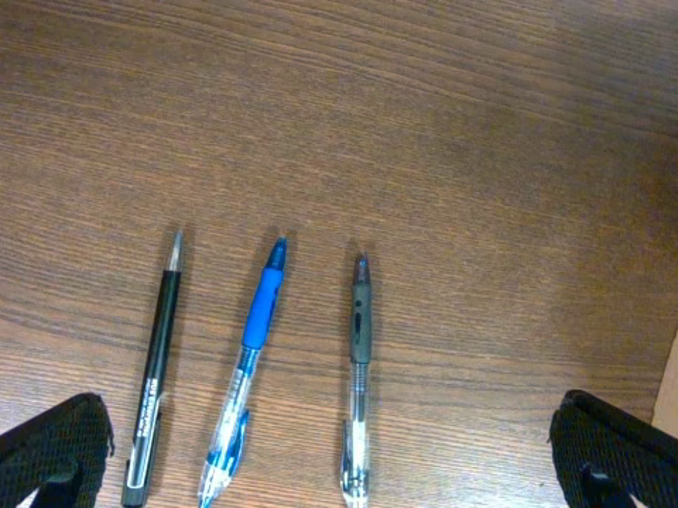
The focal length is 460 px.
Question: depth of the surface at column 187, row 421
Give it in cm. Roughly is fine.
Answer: 23cm

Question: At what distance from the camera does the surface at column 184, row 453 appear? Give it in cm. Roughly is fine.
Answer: 23cm

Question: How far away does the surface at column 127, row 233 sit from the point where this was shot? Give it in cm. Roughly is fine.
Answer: 23cm

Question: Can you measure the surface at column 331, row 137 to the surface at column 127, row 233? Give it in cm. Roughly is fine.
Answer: 12cm

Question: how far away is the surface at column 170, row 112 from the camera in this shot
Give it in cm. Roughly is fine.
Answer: 24cm

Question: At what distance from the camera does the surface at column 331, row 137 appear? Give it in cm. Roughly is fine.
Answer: 24cm

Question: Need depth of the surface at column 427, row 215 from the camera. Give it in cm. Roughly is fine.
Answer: 25cm

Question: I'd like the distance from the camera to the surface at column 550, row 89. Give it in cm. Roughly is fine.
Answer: 26cm

